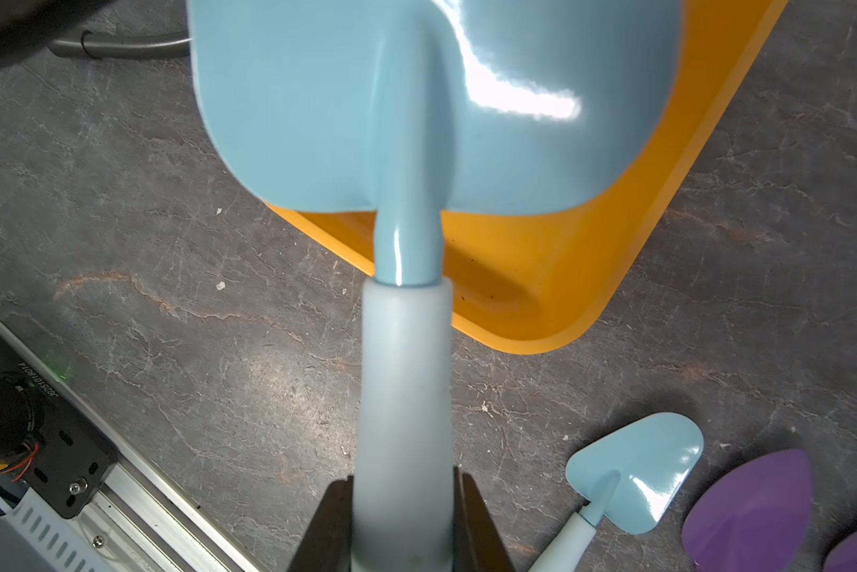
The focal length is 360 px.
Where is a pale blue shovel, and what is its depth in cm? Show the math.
Position in the image: (629, 471)
Edge pixels: (569, 460), (629, 533)
Size in the image = sqrt((629 - 569)^2 + (533 - 460)^2) = 94 px
True size ≈ 6.8 cm
Depth = focal length * true size / size in the image = 360 * 6.8 / 94 = 26.0 cm
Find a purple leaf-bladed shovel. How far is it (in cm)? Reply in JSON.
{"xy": [746, 524], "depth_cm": 25.5}
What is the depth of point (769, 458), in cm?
25.0
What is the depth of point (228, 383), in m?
0.30
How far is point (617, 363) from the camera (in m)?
0.27
